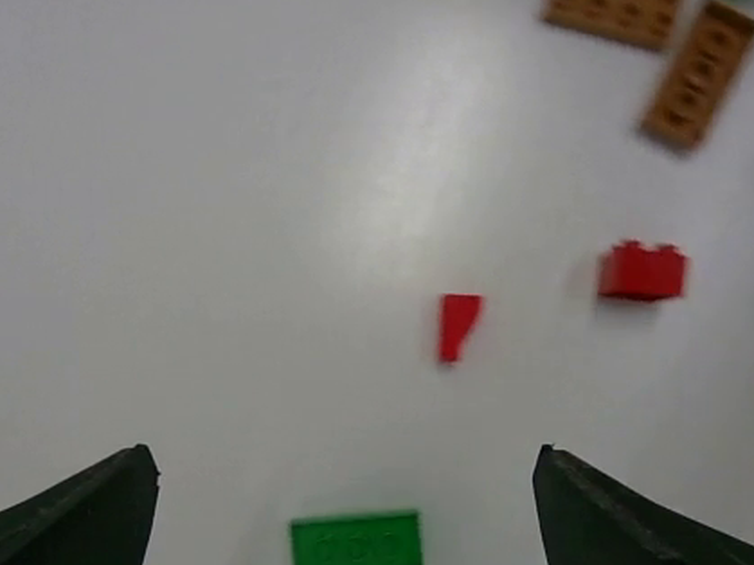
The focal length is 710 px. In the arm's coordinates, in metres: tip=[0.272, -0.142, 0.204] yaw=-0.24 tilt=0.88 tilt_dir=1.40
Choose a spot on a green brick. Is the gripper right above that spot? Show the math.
Green brick: pixel (353, 546)
Going straight down, the gripper lands at: (390, 419)
Error right in the image ≈ -0.019 m
Error up in the image ≈ -0.062 m
Image right, in the arm's axes = (cos(yaw), sin(yaw)) = (cos(-0.24), sin(-0.24)) = (0.971, -0.238)
Image up, in the arm's axes = (-sin(yaw), cos(yaw)) = (0.238, 0.971)
Move = error right × image right + error up × image up = -0.019 × (0.971, -0.238) + (-0.062) × (0.238, 0.971) = (-0.033, -0.056) m
Target = tip + move = (0.272, -0.142) + (-0.033, -0.056) = (0.239, -0.198) m
Length of the move = √((-0.033)² + (-0.056)²) = 0.065 m
Lined up (within 0.02 m)? 0.065 ≥ 0.02, so no
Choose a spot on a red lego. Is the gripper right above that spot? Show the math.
Red lego: pixel (637, 272)
Going straight down, the gripper lands at: (390, 419)
Error right in the image ≈ 0.111 m
Error up in the image ≈ 0.066 m
Image right, in the arm's axes = (cos(yaw), sin(yaw)) = (cos(-0.24), sin(-0.24)) = (0.971, -0.238)
Image up, in the arm's axes = (-sin(yaw), cos(yaw)) = (0.238, 0.971)
Move = error right × image right + error up × image up = 0.111 × (0.971, -0.238) + 0.066 × (0.238, 0.971) = (0.123, 0.038) m
Target = tip + move = (0.272, -0.142) + (0.123, 0.038) = (0.395, -0.104) m
Length of the move = √(0.123² + 0.038²) = 0.129 m
Lined up (within 0.02 m)? 0.129 ≥ 0.02, so no
